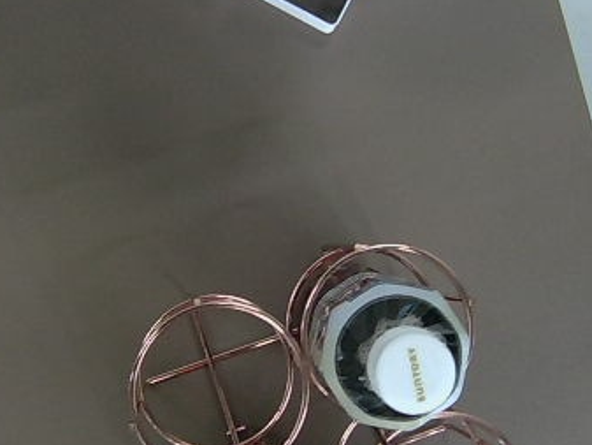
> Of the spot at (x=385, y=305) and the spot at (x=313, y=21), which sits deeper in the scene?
the spot at (x=313, y=21)
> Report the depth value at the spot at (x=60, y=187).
49.2 centimeters
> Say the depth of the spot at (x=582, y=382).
53.3 centimeters
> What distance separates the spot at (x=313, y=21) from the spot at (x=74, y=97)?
15.5 centimeters
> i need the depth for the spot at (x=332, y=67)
52.0 centimeters
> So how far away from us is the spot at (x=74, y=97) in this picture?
49.5 centimeters
